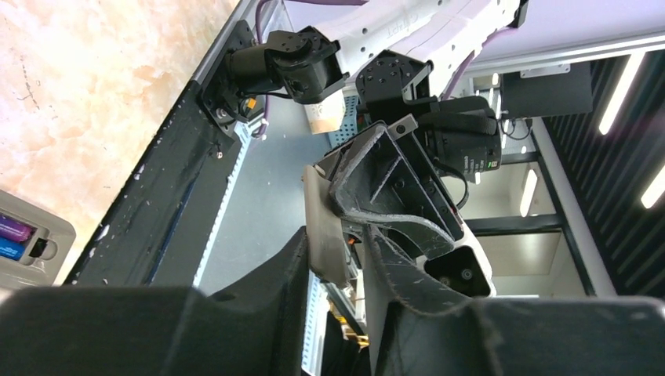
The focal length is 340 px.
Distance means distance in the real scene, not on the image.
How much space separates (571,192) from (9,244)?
14.599ft

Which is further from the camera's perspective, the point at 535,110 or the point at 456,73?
the point at 535,110

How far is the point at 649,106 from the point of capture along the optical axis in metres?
2.712

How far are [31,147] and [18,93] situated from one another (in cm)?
3.5

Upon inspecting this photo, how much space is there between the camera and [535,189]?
4.042 meters

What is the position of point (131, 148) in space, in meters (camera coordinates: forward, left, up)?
(0.303, 0.186, 0.036)

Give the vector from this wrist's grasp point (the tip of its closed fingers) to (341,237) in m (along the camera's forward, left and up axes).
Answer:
(0.004, -0.002, -0.003)

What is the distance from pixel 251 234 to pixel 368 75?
0.912 feet

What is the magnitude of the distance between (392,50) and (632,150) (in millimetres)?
3542

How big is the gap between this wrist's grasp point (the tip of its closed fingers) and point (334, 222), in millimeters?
7

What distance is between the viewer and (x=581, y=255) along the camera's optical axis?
332.6cm

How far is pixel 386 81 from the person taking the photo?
0.333m

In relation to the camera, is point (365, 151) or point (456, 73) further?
point (456, 73)

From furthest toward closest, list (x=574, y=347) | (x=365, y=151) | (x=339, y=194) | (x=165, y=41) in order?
(x=165, y=41) > (x=365, y=151) > (x=339, y=194) > (x=574, y=347)

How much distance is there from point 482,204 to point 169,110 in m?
4.559

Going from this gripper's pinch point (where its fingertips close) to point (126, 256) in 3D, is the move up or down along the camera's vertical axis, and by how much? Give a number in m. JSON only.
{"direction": "down", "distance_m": 0.039}

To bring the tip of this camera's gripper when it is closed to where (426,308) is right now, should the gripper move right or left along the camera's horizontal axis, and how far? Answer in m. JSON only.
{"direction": "right", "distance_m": 0.017}

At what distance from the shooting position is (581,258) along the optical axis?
332.4 cm

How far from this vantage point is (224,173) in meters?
0.431

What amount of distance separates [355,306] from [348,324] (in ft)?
0.358

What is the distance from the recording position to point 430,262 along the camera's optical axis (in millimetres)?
262

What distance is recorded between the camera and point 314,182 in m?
0.154

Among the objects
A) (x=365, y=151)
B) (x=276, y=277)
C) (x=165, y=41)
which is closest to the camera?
(x=276, y=277)

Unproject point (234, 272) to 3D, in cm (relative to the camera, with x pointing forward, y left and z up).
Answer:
(43.5, 13.4, -10.8)

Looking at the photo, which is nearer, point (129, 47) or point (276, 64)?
point (129, 47)

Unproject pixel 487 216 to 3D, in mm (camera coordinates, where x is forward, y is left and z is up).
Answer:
(4354, -1926, -368)

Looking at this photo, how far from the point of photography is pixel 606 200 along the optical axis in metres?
3.203
